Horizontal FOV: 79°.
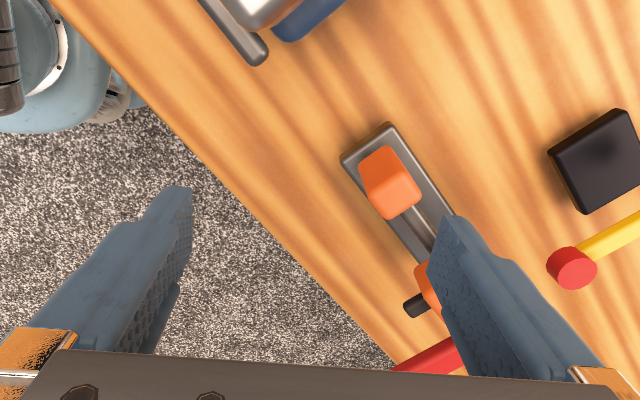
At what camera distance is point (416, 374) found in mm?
66

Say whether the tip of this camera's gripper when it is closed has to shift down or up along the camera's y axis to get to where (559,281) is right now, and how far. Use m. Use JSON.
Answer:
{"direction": "down", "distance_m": 0.041}

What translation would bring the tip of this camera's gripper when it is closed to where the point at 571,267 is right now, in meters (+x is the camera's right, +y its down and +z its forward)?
(0.165, 0.031, 0.100)

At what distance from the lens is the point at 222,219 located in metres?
1.196

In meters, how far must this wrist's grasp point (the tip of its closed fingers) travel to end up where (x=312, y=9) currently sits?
0.150

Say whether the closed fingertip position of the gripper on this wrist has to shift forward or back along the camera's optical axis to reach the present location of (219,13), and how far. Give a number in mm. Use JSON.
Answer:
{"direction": "forward", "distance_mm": 44}

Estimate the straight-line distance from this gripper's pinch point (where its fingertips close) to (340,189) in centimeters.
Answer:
18.3

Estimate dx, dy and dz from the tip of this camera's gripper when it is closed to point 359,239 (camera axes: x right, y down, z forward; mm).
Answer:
(37, 23, 202)

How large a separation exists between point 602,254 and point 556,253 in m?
0.028

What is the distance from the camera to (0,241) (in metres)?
1.203

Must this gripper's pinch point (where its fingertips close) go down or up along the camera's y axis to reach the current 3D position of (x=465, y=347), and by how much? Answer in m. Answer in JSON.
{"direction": "down", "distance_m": 0.032}

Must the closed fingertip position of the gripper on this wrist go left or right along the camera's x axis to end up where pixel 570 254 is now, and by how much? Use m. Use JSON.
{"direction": "right", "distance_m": 0.166}

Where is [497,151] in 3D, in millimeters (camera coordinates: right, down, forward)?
(148, -40, 323)

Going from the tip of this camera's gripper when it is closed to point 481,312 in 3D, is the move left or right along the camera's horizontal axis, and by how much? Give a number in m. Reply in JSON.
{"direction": "right", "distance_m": 0.049}

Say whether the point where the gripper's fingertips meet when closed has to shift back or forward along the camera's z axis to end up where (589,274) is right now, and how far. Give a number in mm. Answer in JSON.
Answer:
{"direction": "forward", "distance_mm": 103}

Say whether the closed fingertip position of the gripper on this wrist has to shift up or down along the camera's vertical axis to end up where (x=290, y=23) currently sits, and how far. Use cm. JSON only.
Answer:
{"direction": "up", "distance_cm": 12.0}

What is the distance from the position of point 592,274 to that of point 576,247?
0.019m

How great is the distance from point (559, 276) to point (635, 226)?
56 millimetres

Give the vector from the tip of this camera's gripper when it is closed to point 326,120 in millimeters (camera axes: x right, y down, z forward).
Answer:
(6, -76, 154)

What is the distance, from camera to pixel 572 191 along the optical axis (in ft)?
1.042
